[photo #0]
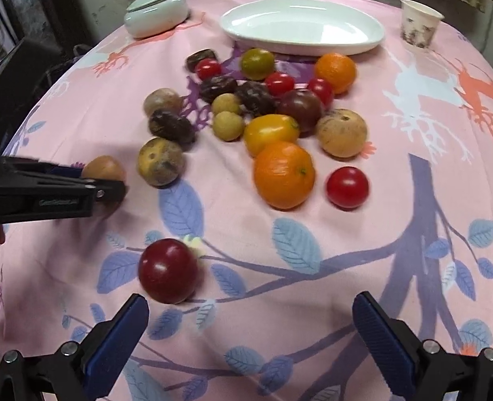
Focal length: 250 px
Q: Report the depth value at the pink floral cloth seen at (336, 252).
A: 0.157 m
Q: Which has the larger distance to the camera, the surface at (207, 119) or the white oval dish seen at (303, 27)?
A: the white oval dish seen at (303, 27)
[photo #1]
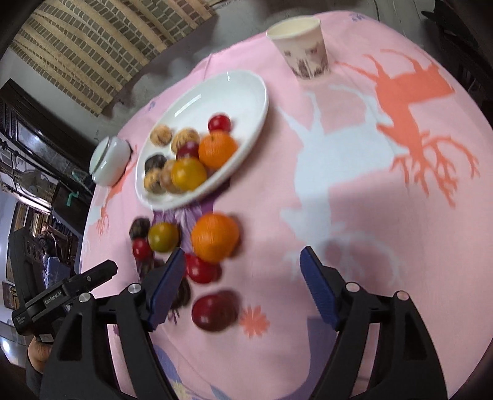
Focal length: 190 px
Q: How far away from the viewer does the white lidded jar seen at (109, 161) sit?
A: 0.368 m
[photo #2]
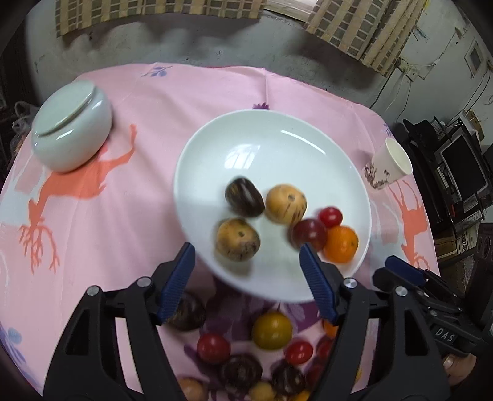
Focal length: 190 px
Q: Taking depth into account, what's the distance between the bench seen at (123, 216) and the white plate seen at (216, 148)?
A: 0.138 m
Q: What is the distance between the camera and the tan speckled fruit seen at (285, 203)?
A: 0.191 m
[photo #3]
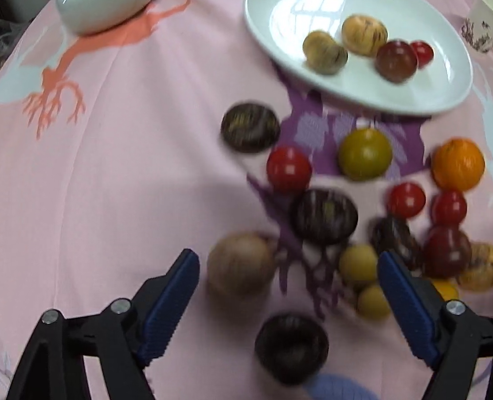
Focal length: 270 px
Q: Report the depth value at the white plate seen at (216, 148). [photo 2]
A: 0.231 m
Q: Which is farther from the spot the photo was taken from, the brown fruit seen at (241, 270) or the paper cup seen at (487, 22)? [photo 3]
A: the paper cup
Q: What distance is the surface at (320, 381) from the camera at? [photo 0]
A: 0.116 m
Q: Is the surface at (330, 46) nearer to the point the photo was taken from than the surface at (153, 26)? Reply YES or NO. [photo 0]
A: YES
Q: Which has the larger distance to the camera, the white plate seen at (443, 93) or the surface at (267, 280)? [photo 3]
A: the white plate seen at (443, 93)
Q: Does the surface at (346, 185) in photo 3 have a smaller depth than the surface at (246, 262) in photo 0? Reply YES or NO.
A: NO
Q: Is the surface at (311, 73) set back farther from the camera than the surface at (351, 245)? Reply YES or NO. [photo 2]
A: YES
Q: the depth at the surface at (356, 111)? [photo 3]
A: 0.208 m
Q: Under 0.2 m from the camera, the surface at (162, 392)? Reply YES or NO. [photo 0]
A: YES
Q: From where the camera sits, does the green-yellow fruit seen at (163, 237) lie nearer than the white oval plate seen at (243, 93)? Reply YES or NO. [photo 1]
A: YES
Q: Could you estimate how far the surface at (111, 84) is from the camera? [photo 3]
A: 0.221 m
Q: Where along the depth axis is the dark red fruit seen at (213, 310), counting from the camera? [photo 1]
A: 0.143 m
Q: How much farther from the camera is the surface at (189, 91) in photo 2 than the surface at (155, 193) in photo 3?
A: 0.086 m
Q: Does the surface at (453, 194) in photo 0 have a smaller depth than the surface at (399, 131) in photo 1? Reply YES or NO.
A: NO
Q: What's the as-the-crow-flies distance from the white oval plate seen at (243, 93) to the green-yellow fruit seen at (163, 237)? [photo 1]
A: 0.234 m
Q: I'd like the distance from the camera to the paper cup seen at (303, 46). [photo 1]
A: 0.155 m
